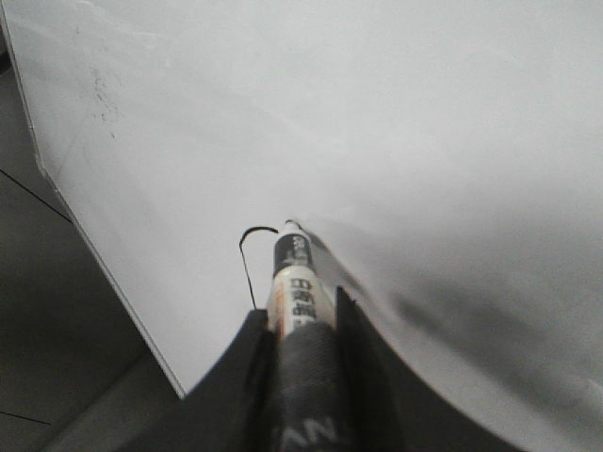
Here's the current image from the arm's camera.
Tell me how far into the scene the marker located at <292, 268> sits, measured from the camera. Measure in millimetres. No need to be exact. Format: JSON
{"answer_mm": 135}

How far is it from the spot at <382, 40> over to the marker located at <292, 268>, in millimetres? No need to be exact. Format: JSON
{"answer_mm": 74}

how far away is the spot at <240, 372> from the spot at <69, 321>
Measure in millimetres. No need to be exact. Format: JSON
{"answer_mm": 1087}

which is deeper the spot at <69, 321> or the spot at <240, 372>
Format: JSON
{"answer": "spot at <69, 321>"}

